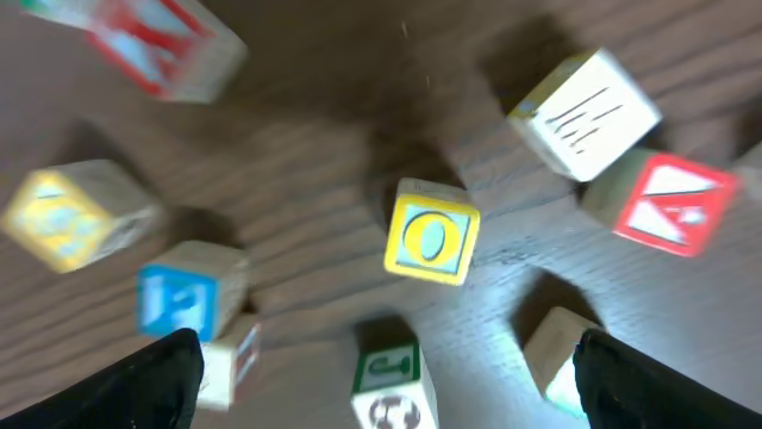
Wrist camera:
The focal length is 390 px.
> To crop the red-faced cube seen at (660, 197) out of this picture while leaving the yellow-faced block seen at (67, 221) in, which edge, right or left, should the crop come from? Format: JSON
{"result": "right"}
> Seen from the camera, does reaching the green-bordered cube seen at (393, 392) from its right put the hand between the red-faced cube seen at (660, 197) and the green-bordered cube seen at (393, 392)? Format: JSON
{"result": "yes"}
> Would the left arm have the shorter reach to the yellow-faced block seen at (67, 221), if arms stood at the photo's left and right edges? Format: JSON
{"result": "yes"}
